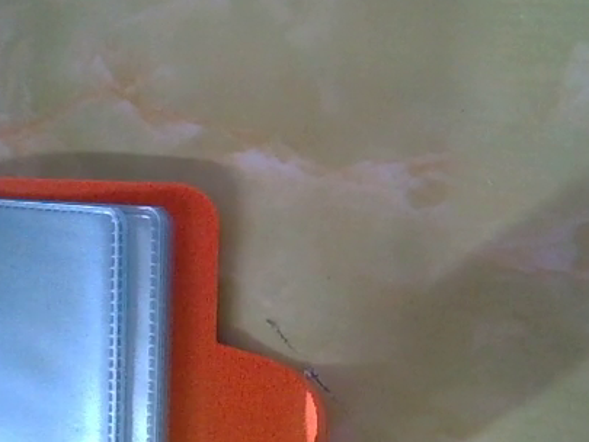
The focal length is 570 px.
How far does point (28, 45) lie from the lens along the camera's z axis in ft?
0.429

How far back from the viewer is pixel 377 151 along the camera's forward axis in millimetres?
104

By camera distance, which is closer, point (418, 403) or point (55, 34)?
point (418, 403)

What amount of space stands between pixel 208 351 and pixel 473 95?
0.068m

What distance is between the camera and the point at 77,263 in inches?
4.29

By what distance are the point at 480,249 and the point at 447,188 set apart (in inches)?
0.48

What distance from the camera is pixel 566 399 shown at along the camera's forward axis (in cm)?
9.1

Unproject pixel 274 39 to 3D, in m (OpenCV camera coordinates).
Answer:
(-0.004, -0.034, 0.111)

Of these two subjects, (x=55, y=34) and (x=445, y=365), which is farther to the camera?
(x=55, y=34)

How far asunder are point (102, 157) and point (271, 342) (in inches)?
2.12

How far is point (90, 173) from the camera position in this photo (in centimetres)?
12.4

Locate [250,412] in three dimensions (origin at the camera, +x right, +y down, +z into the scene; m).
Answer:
(-0.008, 0.037, 0.106)

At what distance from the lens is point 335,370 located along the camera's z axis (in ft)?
0.343

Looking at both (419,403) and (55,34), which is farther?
(55,34)

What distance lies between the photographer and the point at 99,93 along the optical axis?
124mm

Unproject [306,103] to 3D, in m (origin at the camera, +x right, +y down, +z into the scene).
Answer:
(0.002, -0.022, 0.108)

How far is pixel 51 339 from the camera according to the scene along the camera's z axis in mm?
111

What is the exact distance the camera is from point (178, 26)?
0.387ft

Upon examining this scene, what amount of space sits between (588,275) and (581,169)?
17 mm

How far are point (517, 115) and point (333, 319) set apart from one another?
48 millimetres

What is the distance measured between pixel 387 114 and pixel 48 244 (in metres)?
0.069
